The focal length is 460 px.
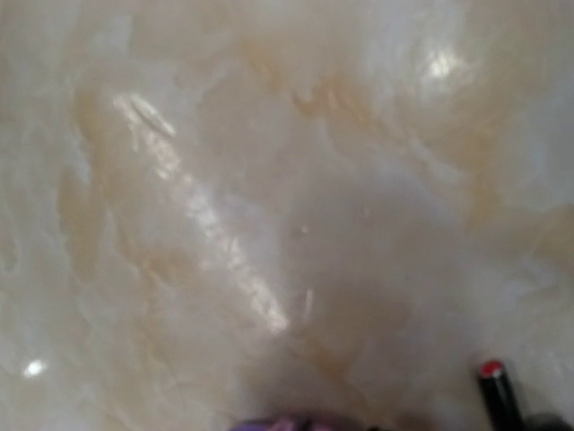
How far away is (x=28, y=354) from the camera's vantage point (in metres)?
0.124

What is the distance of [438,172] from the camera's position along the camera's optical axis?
9.0 cm

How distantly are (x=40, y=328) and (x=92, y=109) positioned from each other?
2.53 inches

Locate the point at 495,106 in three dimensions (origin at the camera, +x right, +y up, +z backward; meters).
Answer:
(0.043, 0.022, -0.086)

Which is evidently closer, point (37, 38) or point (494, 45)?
point (494, 45)

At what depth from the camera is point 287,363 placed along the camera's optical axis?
102mm

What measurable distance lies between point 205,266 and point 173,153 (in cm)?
2.7

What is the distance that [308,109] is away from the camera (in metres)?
0.096

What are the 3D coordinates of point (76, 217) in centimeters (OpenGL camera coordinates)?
(-5.4, 0.0, -11.4)

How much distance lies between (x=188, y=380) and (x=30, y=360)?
0.055m

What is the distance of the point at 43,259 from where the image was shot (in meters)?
0.118

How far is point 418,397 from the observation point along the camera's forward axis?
0.095m

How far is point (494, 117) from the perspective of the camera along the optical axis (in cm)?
8.6

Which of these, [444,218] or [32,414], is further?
[32,414]

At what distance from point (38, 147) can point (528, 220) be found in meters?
0.122

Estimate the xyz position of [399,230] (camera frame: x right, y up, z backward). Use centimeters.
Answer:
(2.4, -0.3, -9.3)

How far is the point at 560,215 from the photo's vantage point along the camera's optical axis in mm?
84

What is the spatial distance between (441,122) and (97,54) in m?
0.085

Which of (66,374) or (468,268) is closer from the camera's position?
(468,268)

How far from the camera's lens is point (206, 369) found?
0.353 feet

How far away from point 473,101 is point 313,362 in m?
0.066
